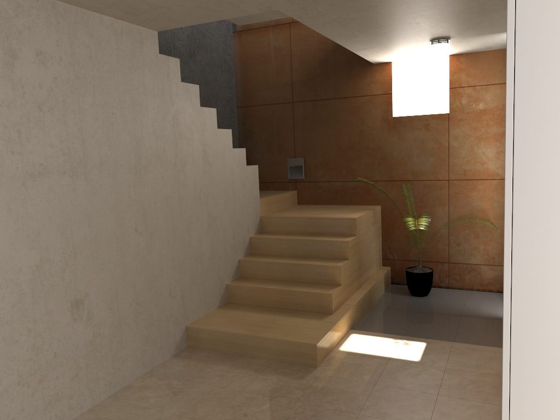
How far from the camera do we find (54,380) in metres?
2.84

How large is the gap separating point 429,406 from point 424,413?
10cm

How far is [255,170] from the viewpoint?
504 centimetres

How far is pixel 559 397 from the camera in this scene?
1.40 metres

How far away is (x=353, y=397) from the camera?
10.1 feet

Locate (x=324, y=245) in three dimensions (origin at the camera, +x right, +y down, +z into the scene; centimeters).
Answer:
(42, 34, 462)

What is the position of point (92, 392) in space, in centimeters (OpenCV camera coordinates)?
(-120, 116, 310)

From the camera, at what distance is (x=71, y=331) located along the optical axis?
295cm

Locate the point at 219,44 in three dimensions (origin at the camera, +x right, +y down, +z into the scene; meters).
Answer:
(-0.74, -2.00, 5.85)

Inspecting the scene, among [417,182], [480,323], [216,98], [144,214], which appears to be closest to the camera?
[144,214]

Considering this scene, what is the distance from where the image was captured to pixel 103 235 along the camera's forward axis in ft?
10.4

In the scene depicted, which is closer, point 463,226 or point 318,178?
point 463,226

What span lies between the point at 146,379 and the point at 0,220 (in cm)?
157

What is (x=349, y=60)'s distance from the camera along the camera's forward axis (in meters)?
5.55

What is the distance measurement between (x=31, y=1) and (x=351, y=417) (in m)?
2.98

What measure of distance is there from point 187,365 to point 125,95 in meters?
2.02

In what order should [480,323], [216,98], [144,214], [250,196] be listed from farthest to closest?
[216,98] > [250,196] > [480,323] > [144,214]

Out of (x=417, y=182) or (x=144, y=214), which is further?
(x=417, y=182)

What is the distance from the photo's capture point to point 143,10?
10.1 ft

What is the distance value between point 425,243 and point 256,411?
3173mm

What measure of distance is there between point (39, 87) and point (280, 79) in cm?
361

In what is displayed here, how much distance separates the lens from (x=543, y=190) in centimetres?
135

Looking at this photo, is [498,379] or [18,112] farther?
[498,379]
